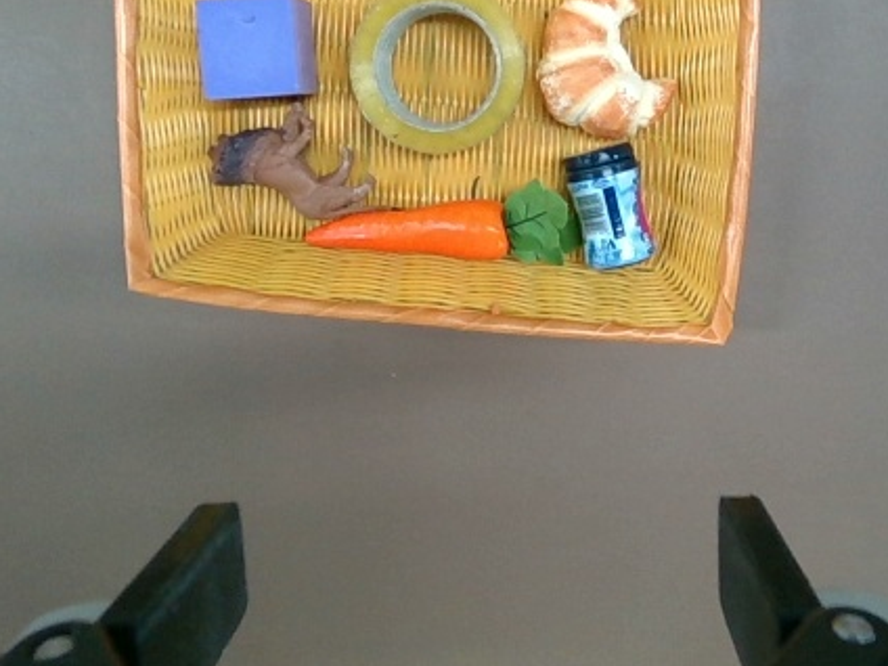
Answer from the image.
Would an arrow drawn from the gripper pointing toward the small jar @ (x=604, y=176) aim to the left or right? right
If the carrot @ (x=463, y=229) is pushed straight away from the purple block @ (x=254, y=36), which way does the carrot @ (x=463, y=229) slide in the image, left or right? right
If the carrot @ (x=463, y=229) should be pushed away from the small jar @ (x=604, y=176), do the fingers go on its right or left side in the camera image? right
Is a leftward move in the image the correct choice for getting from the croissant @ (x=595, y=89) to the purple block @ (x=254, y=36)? yes
